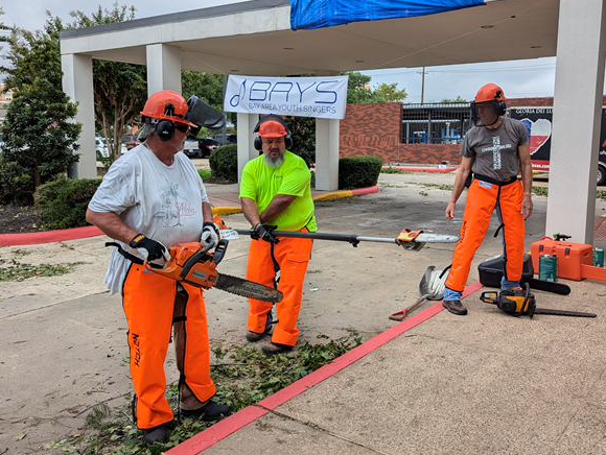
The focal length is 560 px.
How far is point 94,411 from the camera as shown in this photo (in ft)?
11.4

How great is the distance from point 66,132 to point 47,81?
1.01 metres

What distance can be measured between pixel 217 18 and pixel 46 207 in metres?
4.46

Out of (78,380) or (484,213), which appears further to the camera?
(484,213)

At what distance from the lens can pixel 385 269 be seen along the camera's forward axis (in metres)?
7.29

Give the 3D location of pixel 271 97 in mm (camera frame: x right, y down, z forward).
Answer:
(-648, -2652, 11424)

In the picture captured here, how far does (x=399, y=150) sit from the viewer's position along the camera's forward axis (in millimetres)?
33817

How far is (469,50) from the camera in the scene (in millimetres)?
12032

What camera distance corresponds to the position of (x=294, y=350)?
451 cm

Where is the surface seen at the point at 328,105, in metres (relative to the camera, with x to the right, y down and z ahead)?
(0.51, -2.43, 11.17)

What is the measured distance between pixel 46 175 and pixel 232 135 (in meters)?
28.9

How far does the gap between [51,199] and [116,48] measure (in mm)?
3800

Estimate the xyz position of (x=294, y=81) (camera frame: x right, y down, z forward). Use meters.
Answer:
(-0.18, -2.96, 11.39)

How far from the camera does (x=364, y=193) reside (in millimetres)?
16211

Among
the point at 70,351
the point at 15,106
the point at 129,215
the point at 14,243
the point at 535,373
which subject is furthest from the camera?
the point at 15,106

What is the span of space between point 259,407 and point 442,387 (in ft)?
3.89

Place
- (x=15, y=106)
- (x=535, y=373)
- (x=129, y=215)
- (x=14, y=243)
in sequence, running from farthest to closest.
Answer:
(x=15, y=106) > (x=14, y=243) > (x=535, y=373) > (x=129, y=215)

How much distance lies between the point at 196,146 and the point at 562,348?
3378 centimetres

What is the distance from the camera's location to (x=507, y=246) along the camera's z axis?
5171 millimetres

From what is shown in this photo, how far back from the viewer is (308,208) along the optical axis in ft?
15.2

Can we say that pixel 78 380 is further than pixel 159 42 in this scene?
No

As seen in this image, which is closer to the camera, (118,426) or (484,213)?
(118,426)

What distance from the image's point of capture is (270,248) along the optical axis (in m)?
4.46
